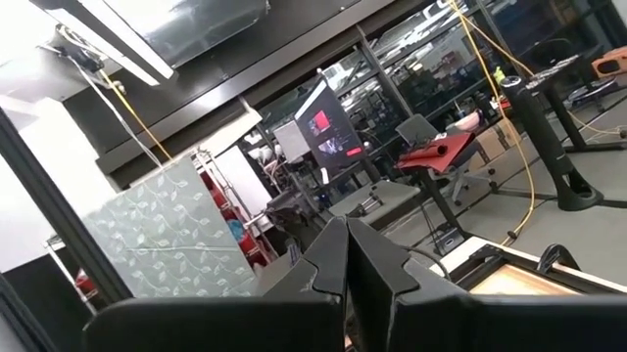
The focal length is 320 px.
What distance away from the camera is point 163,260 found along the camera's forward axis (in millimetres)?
2146

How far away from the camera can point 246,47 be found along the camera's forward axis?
3454mm

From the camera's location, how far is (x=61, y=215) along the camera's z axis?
59.8 centimetres

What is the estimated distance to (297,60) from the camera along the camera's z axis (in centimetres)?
354.6

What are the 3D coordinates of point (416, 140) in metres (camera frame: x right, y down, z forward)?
(1.003, -0.368, 3.299)

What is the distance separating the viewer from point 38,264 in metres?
2.290

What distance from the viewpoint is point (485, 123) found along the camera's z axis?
8.153 feet

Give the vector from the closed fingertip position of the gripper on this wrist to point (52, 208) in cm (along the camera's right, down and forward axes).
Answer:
(-51.8, 4.4, 48.7)

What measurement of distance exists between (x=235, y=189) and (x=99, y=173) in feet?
4.997

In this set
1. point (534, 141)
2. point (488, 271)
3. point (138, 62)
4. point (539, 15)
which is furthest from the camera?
point (539, 15)

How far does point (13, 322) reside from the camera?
2120 mm

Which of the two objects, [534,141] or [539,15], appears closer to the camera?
[534,141]

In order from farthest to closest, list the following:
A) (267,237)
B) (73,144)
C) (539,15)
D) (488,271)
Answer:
1. (539,15)
2. (73,144)
3. (267,237)
4. (488,271)

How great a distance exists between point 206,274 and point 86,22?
1601 mm

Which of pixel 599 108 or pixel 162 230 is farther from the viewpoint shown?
pixel 599 108

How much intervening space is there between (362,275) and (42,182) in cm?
74.3

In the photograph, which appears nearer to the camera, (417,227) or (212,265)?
(212,265)

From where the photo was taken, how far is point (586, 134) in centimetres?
298.4

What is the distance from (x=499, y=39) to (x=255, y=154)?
125.06 inches

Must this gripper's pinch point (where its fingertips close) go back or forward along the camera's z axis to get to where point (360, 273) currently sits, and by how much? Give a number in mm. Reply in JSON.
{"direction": "back", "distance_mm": 26}

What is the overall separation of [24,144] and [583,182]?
2796 millimetres

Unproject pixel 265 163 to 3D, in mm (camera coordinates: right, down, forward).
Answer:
(-598, -130, 3456)

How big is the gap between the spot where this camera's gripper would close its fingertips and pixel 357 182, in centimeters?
336.6

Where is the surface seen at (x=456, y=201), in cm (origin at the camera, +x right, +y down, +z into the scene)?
(140.8, 27.2, 328.9)

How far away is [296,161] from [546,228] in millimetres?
2193

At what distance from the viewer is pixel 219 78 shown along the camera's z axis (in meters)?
3.420

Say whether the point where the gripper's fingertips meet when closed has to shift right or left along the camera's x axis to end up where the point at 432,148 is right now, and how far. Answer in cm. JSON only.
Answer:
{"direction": "right", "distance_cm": 84.6}
